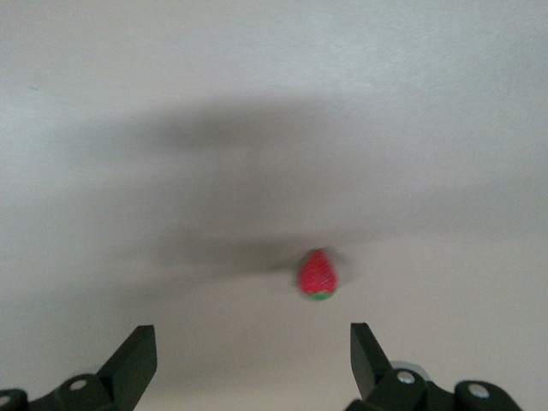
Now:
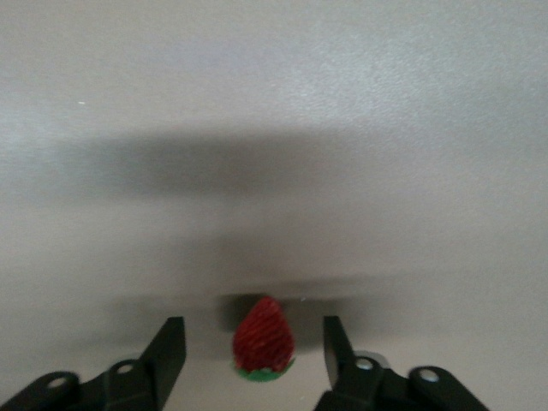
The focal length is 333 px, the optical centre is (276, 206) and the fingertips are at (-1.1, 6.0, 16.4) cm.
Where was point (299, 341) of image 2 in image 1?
[341, 277]
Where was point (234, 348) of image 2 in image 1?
[297, 280]
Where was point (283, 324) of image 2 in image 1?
[329, 268]
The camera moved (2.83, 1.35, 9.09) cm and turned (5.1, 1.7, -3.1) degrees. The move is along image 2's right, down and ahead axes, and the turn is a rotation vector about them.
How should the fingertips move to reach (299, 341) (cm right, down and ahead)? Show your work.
Match in image 1: (341, 277)
Lens distortion: small
Without the rotation = (341, 277) rotated by (-5.1, -1.7, 3.1) degrees = (327, 311)
Parallax in y = 311 − 341 = -30 px
Pixels from centre = 311 − 206 = 105 px
Depth = (focal length × move down − pixels from centre × move ahead) / parallax = (333 × 1.35 − 105 × 9.09) / (-30) = (449.55 − 954.45) / (-30) = -504.9 / (-30) = 16.8 cm
Right of the camera = (x − centre x) × depth / focal length = (299 − 276) × 16.8 / 333 = 1.2 cm
Down from the camera = (y − centre y) × depth / focal length = (341 − 206) × 16.8 / 333 = 6.8 cm
Offset = (right, down, depth) − fingertips = (1.2, 6.8, 16.8) − (-1.1, 6.0, 16.4) = (2.3, 0.8, 0.4) cm
If I closed now, would that point be between the fingertips? maybe
